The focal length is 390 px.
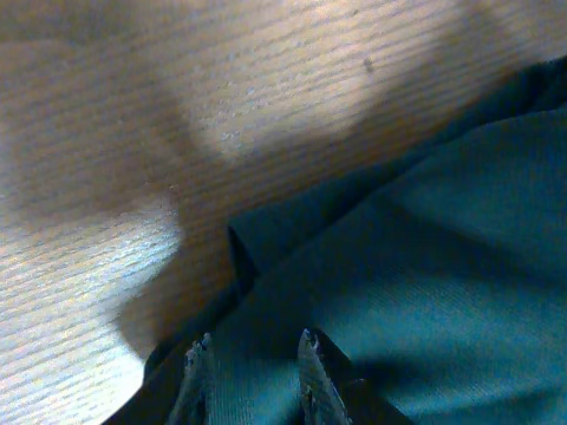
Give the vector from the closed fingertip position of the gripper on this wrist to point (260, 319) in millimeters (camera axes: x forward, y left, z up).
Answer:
(18, -1, 2)

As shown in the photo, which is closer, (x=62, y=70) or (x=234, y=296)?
(x=62, y=70)

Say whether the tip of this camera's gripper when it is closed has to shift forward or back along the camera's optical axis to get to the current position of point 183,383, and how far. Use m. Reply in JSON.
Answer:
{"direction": "back", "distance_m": 0.028}

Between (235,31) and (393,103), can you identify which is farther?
(393,103)

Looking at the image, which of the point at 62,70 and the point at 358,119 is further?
the point at 358,119

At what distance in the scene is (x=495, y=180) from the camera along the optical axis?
12.6 centimetres

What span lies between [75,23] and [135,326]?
0.335 ft

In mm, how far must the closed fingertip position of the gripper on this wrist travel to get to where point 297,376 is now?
19

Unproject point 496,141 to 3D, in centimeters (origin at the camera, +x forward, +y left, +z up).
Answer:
(13.1, -7.0, 2.4)

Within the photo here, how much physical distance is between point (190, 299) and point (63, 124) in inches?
2.88

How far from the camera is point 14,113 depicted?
0.11 m

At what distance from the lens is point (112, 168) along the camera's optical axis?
0.12 metres

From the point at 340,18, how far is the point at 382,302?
0.10 metres

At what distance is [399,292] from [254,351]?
0.146ft

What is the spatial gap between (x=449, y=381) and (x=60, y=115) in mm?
142

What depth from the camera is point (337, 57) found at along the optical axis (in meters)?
0.14

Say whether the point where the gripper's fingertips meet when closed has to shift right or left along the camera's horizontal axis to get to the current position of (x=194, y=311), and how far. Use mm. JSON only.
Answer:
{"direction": "left", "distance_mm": 25}

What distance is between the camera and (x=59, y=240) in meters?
0.12

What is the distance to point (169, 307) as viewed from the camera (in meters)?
0.14

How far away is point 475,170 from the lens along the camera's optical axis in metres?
0.13

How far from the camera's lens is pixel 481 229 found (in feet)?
0.40

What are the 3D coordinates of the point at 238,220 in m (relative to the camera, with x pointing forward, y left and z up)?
(0.131, 0.016, -0.003)

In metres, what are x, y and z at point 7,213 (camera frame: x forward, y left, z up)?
(0.116, 0.089, 0.000)

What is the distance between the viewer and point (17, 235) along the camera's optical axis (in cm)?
11.8

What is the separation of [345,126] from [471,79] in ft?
0.18
